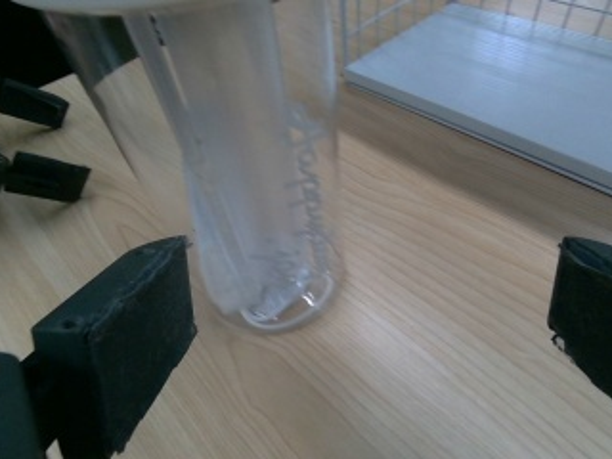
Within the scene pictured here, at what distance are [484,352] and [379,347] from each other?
0.147 feet

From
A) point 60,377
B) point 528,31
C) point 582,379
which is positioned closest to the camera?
point 60,377

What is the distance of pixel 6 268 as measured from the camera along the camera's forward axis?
0.806 feet

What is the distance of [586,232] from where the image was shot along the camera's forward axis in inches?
8.07

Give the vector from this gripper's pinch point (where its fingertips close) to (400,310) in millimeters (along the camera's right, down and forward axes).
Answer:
(27, 32, 80)

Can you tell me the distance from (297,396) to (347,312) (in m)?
0.044

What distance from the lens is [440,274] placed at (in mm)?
201

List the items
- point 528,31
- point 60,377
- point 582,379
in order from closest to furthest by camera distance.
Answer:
point 60,377 < point 582,379 < point 528,31

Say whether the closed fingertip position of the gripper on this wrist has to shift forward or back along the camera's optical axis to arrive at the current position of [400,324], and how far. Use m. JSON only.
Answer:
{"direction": "forward", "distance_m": 0.076}

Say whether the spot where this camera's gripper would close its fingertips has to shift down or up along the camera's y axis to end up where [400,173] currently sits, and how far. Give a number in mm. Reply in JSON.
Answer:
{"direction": "up", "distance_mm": 41}

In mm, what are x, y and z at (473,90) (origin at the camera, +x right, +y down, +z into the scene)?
(120, -100, 290)

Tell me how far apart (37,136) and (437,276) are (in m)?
0.315

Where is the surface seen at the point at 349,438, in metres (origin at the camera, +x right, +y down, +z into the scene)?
(0.017, 0.081, 0.160)

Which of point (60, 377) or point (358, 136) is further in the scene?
point (358, 136)

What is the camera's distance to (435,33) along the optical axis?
0.357 meters

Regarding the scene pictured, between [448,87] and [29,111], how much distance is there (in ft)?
1.002

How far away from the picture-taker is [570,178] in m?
0.230

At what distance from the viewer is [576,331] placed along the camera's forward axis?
0.081 metres

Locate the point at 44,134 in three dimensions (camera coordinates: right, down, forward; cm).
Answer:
(-20.1, -7.3, 33.4)

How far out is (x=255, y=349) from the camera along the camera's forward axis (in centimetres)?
19.0

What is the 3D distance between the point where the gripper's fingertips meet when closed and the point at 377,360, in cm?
8.5

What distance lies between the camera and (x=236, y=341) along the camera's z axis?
194mm

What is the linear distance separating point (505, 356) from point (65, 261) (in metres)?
0.234

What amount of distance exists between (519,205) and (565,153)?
0.047m

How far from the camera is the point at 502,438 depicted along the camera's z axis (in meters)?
0.151

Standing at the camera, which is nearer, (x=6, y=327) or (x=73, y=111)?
(x=6, y=327)

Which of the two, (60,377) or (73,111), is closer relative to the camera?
(60,377)
